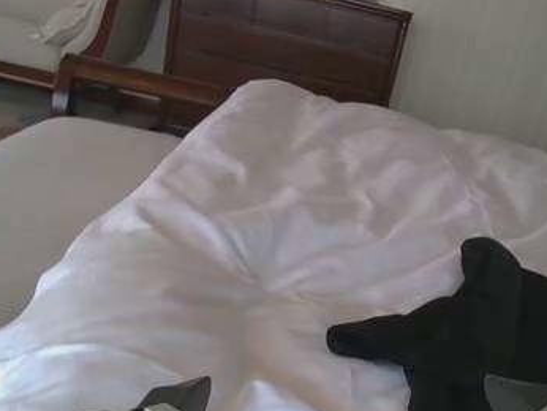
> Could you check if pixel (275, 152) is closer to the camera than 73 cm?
No
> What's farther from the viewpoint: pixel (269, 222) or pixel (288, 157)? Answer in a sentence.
Looking at pixel (269, 222) and pixel (288, 157), the one further back is pixel (288, 157).
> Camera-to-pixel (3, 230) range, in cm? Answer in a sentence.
Pixel (3, 230) sits 100.9 cm from the camera.
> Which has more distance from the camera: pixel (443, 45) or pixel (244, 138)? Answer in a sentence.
Comparing how far pixel (244, 138) and pixel (443, 45) are from the camera, the farther is pixel (443, 45).
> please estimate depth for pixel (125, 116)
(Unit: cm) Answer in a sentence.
The depth at pixel (125, 116) is 350.2 cm.
